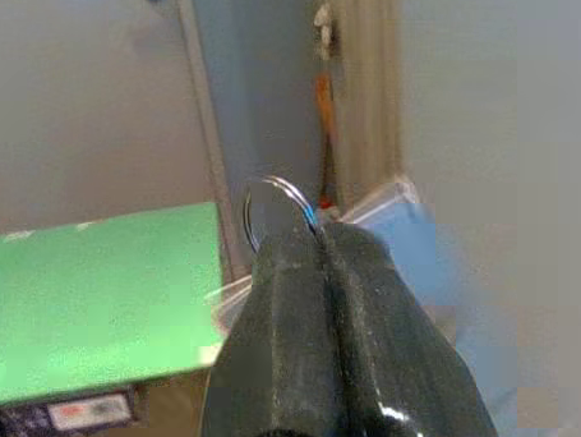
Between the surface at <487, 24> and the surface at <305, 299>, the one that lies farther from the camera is the surface at <487, 24>.
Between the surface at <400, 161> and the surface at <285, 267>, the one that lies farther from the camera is the surface at <400, 161>.
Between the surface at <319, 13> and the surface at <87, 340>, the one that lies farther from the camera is the surface at <319, 13>.
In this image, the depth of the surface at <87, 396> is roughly 52.0 cm.
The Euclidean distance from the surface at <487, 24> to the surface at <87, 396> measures 53.5 cm.
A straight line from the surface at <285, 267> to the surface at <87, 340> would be 57.2 cm long.
